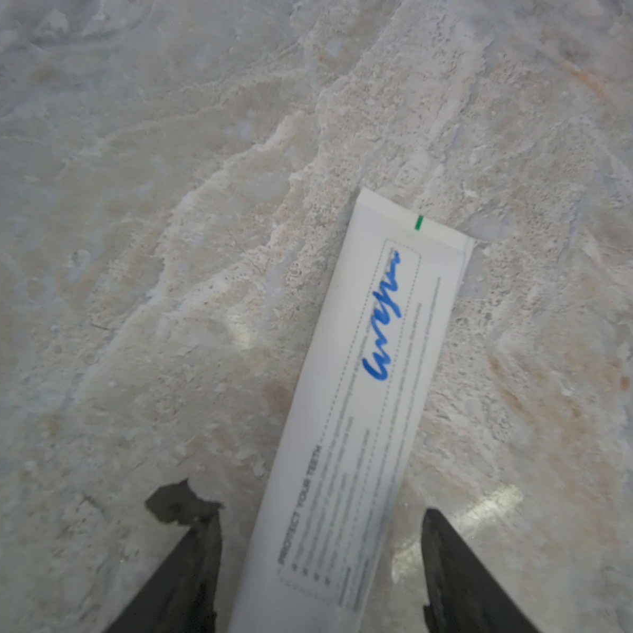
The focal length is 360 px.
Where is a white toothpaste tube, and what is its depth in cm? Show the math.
Pixel: (371, 384)
Endpoints: (291, 408), (412, 444)
Apparent size = √((412 − 291)² + (444 − 408)²) = 126 px
Actual size ≈ 4.1 cm
Distance = focal length × actual size ÷ apparent size = 360 × 4.1 ÷ 126 = 11.7 cm
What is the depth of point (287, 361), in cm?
11.8
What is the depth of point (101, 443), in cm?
10.5
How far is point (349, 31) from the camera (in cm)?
16.4
